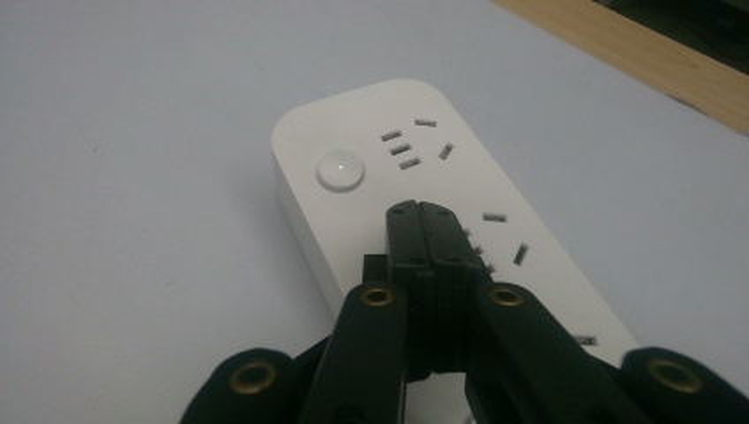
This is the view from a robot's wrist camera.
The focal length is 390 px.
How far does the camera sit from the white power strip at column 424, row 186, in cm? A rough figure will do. 12 cm
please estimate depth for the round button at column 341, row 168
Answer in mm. 122 mm
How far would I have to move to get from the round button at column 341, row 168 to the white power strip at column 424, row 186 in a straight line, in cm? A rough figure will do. 3 cm
